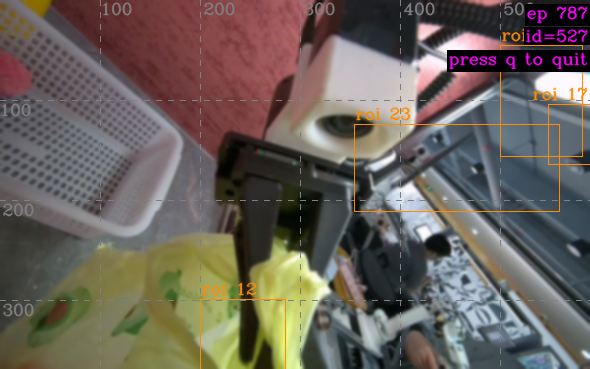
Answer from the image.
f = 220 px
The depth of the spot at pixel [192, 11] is 553 mm.
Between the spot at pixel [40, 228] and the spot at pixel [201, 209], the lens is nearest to the spot at pixel [40, 228].
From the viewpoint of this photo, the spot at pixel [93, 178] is 375 mm away.
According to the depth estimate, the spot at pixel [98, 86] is 383 mm from the camera.
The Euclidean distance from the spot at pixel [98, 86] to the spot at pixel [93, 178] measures 158 mm.
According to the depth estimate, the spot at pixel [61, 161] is 347 mm from the camera.
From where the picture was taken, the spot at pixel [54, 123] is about 363 mm away.
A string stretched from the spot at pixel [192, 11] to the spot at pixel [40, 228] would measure 557 mm.
